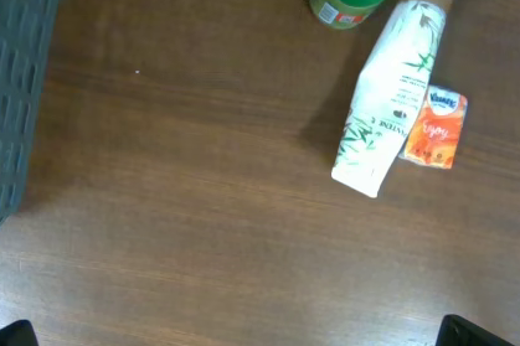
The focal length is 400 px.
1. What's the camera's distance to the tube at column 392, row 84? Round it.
Around 39 cm.
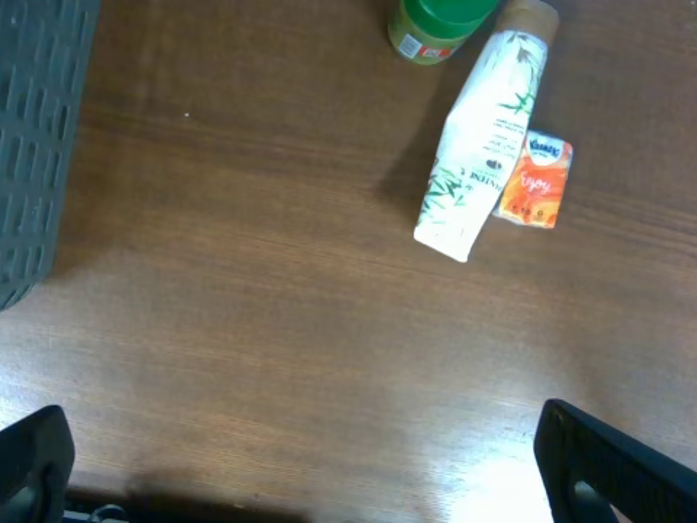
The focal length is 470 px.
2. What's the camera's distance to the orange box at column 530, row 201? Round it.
Around 40 cm.
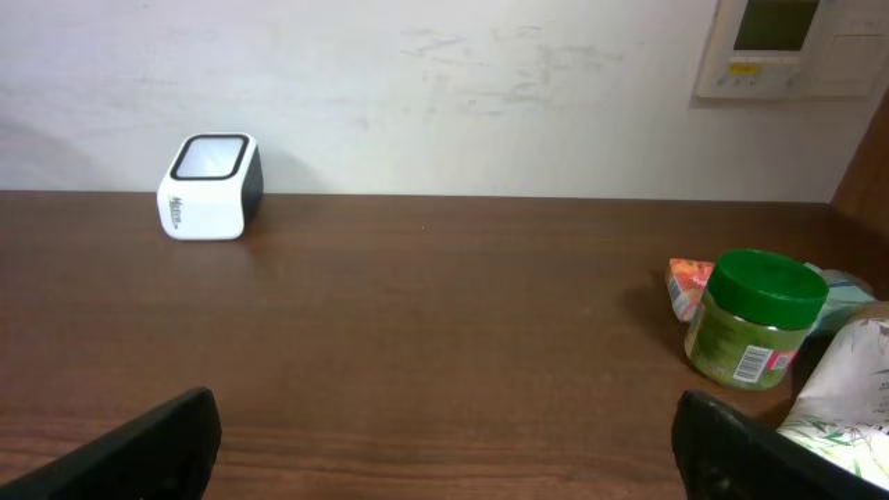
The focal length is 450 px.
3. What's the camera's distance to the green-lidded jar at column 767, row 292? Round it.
Around 28 cm.
